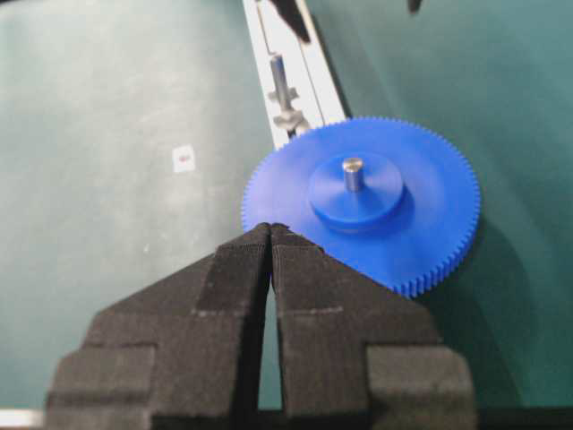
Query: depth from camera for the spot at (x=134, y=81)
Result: 0.570 meters
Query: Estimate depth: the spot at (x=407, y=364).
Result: 0.077 meters
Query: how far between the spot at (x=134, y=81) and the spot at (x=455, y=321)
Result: 0.386 meters
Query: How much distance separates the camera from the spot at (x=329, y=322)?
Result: 0.086 meters
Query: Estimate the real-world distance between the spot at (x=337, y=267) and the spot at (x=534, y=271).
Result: 0.294 meters
